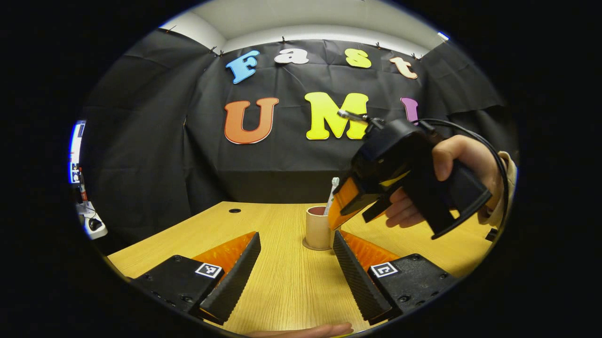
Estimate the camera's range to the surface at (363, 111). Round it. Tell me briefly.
From where the picture was taken, the surface at (363, 111) is about 72 centimetres away.
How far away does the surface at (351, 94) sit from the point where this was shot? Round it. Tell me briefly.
Looking through the camera, the surface at (351, 94) is about 71 centimetres away.
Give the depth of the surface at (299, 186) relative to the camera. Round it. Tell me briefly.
From the viewpoint of this photo, the surface at (299, 186) is 75 centimetres away.
